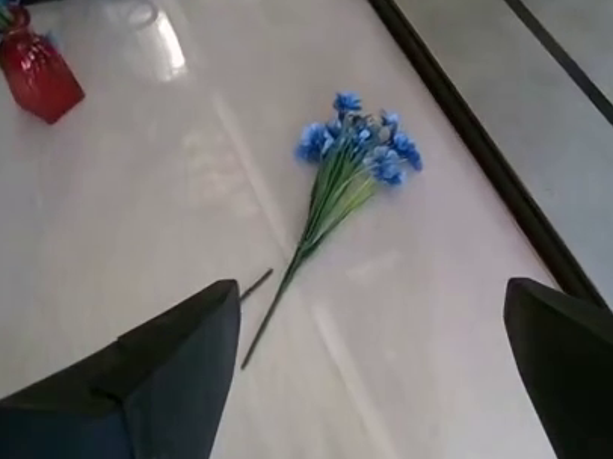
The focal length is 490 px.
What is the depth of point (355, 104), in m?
0.527
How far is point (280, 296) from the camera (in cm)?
45.9
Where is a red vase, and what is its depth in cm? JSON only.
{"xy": [43, 83], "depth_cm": 48.7}
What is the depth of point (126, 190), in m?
0.493
